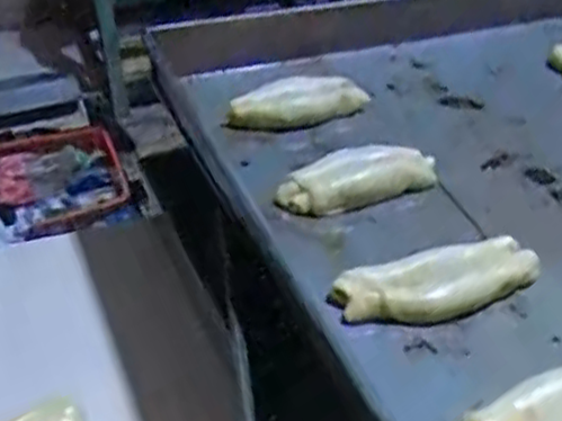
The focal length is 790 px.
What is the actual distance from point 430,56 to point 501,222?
0.213 m

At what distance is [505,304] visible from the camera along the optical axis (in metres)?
0.435

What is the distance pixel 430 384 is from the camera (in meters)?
0.387

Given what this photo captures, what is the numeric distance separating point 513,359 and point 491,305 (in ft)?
0.120

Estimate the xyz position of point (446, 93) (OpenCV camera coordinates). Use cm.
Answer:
(13.0, -9.1, 61.6)

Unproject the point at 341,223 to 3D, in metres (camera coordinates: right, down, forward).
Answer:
(0.038, 0.008, 0.489)

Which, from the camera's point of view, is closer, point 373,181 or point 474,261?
point 474,261

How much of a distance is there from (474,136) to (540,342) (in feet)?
0.662

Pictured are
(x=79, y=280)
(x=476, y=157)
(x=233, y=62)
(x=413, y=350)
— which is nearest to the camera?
(x=413, y=350)

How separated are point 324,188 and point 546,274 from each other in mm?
142

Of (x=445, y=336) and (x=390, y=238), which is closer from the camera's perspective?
(x=445, y=336)

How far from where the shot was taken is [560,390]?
370 mm

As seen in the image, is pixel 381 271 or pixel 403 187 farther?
pixel 403 187

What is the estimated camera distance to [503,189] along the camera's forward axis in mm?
526

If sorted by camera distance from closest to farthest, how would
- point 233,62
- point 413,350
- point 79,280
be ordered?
point 413,350 → point 79,280 → point 233,62

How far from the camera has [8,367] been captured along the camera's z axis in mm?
491

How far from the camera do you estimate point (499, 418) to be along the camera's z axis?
360 mm

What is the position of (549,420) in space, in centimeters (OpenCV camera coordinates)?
(12.2, 9.6, 35.6)

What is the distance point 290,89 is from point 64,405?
0.264 m

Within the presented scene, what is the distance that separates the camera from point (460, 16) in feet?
2.313

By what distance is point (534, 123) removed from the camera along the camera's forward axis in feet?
1.932

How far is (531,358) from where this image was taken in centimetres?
40.8

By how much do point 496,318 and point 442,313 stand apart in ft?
0.101
